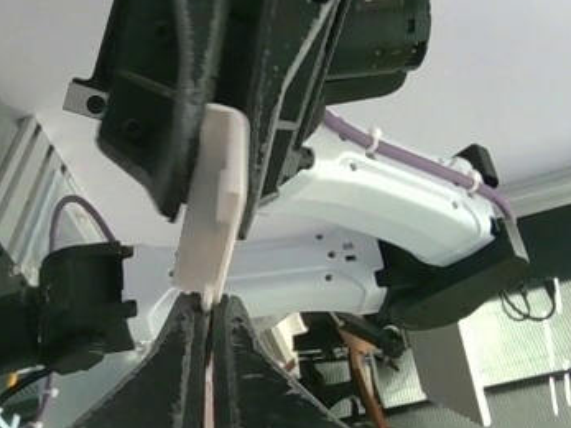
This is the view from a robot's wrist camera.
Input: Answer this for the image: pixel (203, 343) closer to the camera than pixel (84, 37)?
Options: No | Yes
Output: Yes
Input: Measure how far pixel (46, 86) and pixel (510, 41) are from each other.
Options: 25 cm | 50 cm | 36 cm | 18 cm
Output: 50 cm
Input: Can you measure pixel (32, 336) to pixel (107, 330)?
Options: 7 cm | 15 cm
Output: 7 cm
